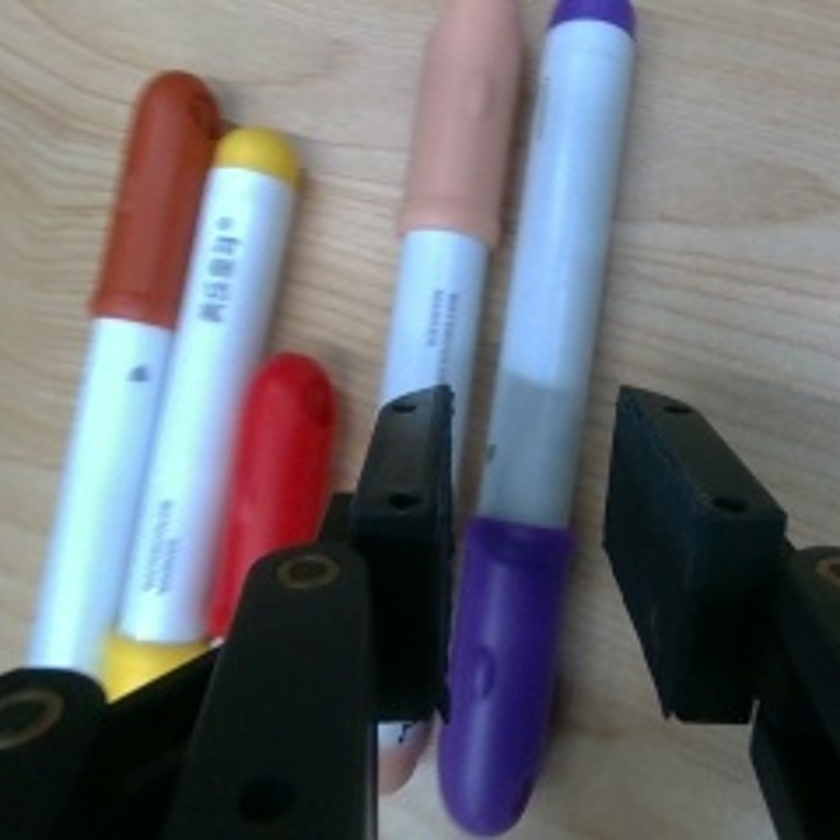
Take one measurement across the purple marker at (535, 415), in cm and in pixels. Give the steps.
Physical size ≈ 1.4 cm
Edge pixels: (491, 410), (581, 421)
Apparent size = √((581 − 491)² + (421 − 410)²) = 91 px
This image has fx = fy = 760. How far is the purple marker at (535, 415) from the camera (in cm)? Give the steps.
Depth = focal length × physical size ÷ apparent size = 760 × 1.4 ÷ 91 = 11.7 cm
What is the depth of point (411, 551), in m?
0.073
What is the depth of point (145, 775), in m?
0.063
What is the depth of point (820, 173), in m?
0.125
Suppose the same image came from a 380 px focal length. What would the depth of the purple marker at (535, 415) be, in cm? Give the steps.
Depth = focal length × physical size ÷ apparent size = 380 × 1.4 ÷ 91 = 5.8 cm
